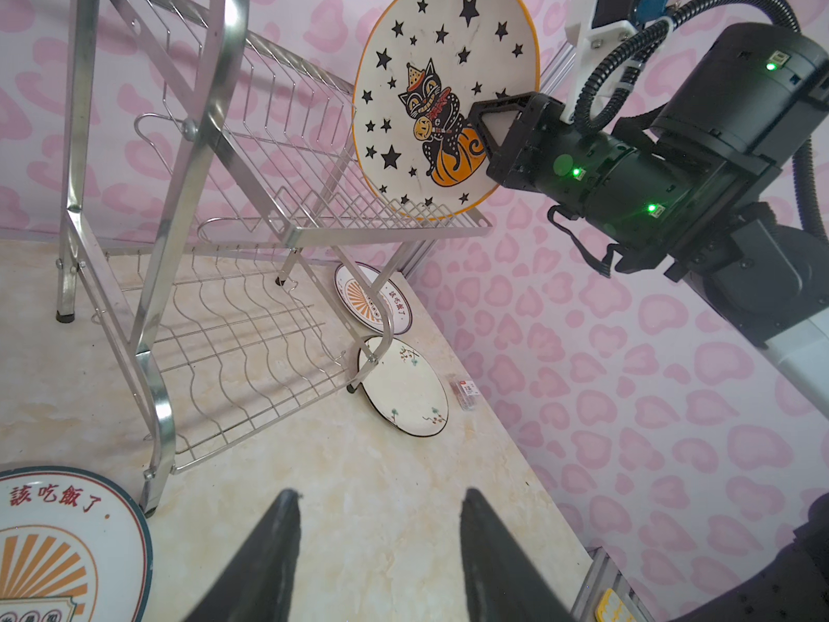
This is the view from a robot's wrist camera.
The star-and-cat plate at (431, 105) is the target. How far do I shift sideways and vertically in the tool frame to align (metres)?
Shift 0.059 metres to the right and 0.102 metres up.
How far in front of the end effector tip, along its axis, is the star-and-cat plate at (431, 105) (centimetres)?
About 33.8 centimetres along the axis.
